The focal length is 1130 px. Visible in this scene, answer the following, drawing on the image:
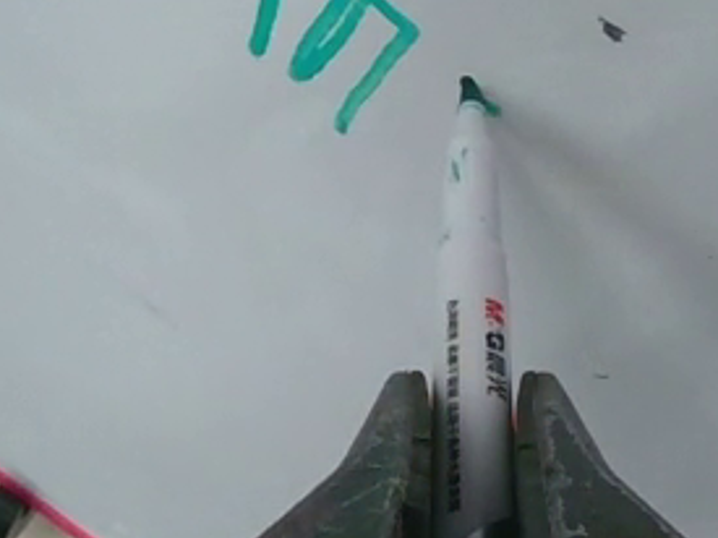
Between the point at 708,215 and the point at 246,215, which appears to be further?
the point at 246,215

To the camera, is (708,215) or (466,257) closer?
(466,257)

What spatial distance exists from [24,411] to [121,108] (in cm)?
13.0

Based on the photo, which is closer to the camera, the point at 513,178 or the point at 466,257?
the point at 466,257

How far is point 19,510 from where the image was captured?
35.8 cm

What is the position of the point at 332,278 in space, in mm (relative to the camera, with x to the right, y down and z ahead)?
(-4, 2, 227)

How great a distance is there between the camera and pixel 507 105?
17.7 centimetres

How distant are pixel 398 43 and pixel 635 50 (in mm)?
41

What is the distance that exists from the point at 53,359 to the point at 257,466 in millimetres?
61

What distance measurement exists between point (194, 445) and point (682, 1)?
0.612 ft

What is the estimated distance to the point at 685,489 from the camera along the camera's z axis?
0.208 meters

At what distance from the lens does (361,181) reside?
0.205 metres

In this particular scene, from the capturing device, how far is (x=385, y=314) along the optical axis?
0.738 ft

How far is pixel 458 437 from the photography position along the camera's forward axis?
0.373 feet

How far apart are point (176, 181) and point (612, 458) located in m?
0.103

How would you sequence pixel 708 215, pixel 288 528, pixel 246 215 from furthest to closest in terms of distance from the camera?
1. pixel 246 215
2. pixel 708 215
3. pixel 288 528

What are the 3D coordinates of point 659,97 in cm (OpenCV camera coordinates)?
(4.4, -2.5, 16.1)

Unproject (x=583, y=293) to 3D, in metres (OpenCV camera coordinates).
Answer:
(0.039, 0.004, 0.192)

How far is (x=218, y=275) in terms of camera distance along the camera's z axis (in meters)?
0.246

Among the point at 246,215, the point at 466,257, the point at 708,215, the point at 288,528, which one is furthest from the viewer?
the point at 246,215

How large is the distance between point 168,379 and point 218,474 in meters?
0.032

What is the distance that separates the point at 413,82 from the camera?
0.184 m

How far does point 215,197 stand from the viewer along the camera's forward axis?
231 mm
